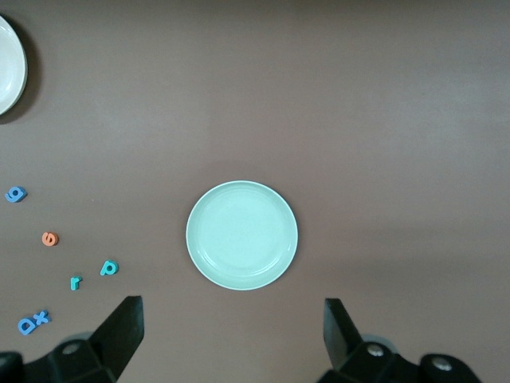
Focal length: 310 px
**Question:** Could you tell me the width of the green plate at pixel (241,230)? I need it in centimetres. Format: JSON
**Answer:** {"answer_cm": 19.8}

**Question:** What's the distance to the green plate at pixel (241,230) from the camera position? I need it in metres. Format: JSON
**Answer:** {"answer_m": 0.564}

